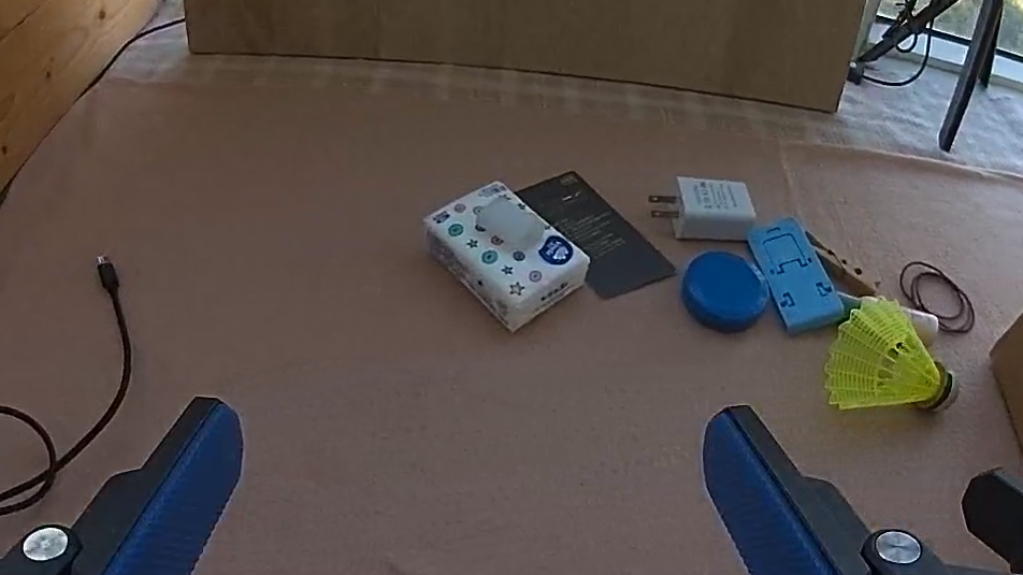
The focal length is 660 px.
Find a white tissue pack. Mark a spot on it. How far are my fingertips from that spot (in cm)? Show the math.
Where the fingertips would meet: at (471, 393), depth ≈ 13.1 cm
White tissue pack: at (514, 262), depth ≈ 33.3 cm
Forward = object depth - fingertip depth = 33.3 - 13.1 = 20.2 cm
Right of the fingertips ≈ 2.1 cm
Down from the fingertips ≈ -1.4 cm
Total distance = √(forward² + right² + down²) = √(20.2² + 2.1² + (-1.4)²) = 20.4 cm
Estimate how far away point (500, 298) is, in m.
0.325
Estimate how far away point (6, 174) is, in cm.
39.8
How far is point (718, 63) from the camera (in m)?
0.485
